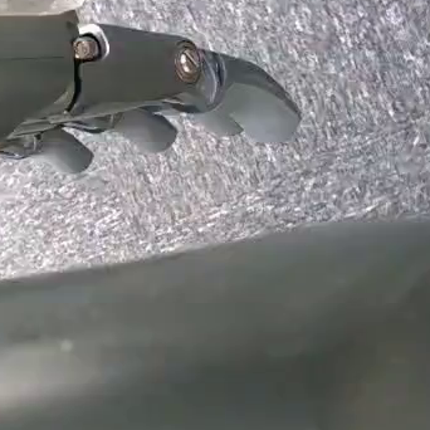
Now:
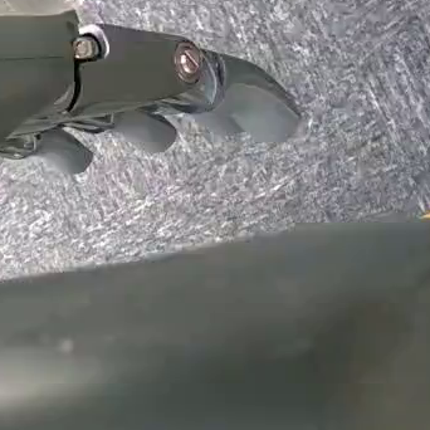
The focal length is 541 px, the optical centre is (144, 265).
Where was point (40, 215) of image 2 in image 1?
[108, 213]
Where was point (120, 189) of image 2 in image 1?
[194, 193]
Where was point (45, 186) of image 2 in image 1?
[116, 184]
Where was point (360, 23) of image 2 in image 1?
out of view
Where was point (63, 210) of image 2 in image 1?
[133, 210]
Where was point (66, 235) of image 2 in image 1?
[133, 236]
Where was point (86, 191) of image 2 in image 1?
[158, 193]
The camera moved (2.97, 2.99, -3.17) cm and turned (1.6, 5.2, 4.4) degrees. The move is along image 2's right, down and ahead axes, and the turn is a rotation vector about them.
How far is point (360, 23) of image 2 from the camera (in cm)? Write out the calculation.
Same point in image 1: out of view, so can't triangulate
Estimated depth ≈ 54.8 cm
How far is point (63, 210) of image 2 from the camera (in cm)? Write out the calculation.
Same point in image 1: (133, 210)
Lens distortion: small
Without the rotation = (133, 210) rotated by (-1.6, -5.2, -4.4) degrees = (80, 228)
Shift in y = 228 - 210 = 18 px
Pixels from centre = 228 - 265 = -37 px
Depth = (focal length × move down - pixels from centre × move ahead) / shift = (541 × 2.99 - (-37) × (-3.17)) / 18 = (1617.59 - 117.29) / 18 = 1500.3 / 18 = 83.3 cm
